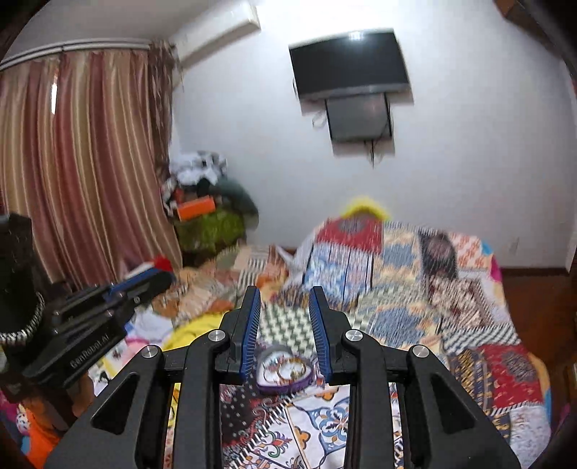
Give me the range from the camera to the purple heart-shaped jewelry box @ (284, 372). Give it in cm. 33.0 centimetres
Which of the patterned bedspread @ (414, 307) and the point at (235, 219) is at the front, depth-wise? the patterned bedspread @ (414, 307)
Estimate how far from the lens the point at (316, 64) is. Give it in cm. 109.9 centimetres
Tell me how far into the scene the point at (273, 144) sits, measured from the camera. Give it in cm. 153.9 centimetres
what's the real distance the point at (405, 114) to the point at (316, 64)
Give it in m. 0.646 metres
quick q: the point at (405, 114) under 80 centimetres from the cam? no
